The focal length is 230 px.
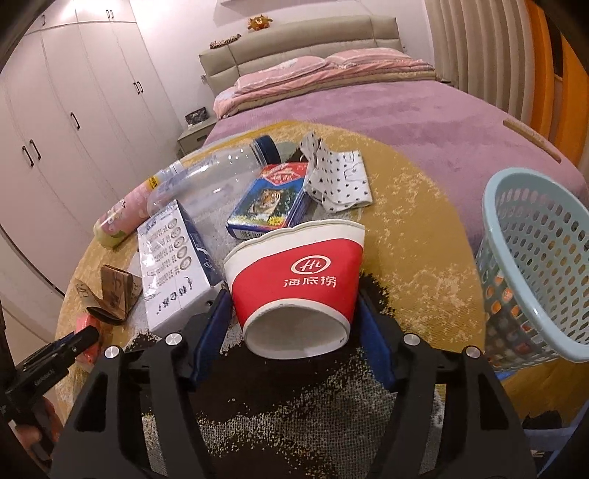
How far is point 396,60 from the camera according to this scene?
46.46 inches

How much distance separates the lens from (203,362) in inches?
2.86

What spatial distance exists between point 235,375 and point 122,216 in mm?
263

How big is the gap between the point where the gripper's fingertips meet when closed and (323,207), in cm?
9.1

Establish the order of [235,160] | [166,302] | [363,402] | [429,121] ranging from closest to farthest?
[363,402], [166,302], [235,160], [429,121]

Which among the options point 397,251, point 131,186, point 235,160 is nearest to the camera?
point 397,251

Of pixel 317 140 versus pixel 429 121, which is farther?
pixel 429 121

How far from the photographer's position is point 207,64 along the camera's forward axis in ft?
4.88

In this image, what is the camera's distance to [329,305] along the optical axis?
0.10 m

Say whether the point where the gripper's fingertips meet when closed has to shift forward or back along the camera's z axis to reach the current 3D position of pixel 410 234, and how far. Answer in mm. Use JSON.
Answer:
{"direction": "forward", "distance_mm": 23}

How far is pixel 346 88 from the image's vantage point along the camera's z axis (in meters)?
1.21

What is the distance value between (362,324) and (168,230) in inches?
6.80

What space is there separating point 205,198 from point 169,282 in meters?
0.15

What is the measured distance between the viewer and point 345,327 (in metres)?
0.10

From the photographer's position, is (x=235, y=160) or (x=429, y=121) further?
(x=429, y=121)

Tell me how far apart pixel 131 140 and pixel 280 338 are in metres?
1.82

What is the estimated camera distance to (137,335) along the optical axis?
0.527 ft

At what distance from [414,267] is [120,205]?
348 millimetres

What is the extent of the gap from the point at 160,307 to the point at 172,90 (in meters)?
2.55

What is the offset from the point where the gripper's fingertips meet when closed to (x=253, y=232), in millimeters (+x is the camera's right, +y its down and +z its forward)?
(-34, -42, 50)

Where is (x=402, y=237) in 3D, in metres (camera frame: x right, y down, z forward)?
(0.078, -0.001, 0.153)

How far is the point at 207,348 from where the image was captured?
8.0 cm

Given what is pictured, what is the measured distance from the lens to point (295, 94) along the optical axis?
4.229 feet

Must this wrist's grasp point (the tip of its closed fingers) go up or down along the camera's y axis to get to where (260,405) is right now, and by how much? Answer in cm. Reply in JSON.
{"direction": "down", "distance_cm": 6.1}

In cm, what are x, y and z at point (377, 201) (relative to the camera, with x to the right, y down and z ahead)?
(7.0, -3.2, 18.1)

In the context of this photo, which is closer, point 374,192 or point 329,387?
point 329,387

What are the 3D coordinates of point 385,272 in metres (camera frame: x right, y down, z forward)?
(0.060, 0.021, 0.140)
